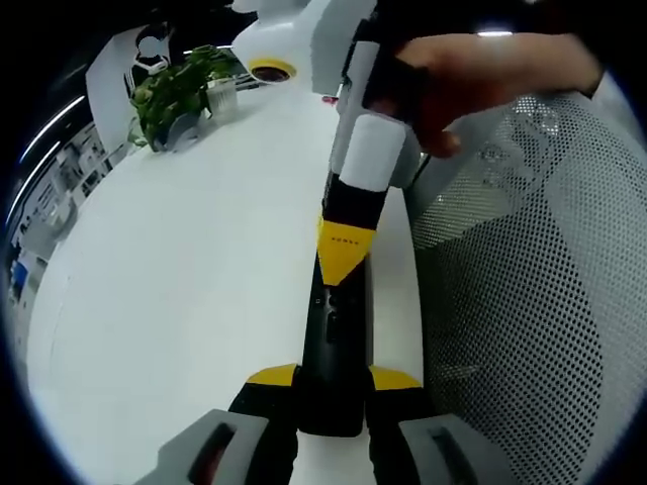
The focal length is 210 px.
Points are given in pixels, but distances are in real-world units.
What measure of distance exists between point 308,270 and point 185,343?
12.0 centimetres

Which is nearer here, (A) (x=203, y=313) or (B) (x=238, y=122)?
(A) (x=203, y=313)

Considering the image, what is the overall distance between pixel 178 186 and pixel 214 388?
0.31 m

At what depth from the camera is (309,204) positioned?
21.8 cm

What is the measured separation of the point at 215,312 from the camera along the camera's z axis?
0.15 meters

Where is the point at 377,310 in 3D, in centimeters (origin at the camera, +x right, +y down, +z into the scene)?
(3.1, 3.7, 14.8)

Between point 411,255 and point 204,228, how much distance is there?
0.701ft

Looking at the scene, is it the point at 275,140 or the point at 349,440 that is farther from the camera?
the point at 275,140

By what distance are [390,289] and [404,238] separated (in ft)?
0.18

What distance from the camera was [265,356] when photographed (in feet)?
0.42

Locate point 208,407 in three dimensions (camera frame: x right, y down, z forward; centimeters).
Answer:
(-8.8, 10.3, 10.2)

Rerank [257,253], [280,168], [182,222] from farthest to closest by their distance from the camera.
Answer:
1. [280,168]
2. [182,222]
3. [257,253]

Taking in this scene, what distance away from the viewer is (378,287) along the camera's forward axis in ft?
0.52

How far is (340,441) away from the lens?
96 millimetres

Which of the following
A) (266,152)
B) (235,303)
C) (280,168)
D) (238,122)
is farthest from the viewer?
(238,122)

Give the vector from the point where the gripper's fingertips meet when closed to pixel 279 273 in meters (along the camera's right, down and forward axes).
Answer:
(-0.042, -0.039, 0.044)

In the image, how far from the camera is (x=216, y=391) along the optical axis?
0.362 ft

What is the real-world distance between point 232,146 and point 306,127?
15.4cm

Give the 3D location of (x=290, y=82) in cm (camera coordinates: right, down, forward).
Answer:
(-27.9, -111.5, 98.6)

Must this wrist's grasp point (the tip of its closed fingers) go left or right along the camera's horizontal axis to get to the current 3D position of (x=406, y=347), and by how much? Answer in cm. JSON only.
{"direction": "right", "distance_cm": 5.1}

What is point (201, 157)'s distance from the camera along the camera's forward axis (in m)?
0.33

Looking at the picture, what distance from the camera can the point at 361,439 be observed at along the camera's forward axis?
0.10m

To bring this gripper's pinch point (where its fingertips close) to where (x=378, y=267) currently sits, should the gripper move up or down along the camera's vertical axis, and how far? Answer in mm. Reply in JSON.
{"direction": "up", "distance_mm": 44}

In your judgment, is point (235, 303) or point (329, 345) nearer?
point (329, 345)

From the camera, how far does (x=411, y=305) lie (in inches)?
5.87

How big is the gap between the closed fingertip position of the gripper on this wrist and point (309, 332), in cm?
1.4

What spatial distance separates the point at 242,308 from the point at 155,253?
0.492 ft
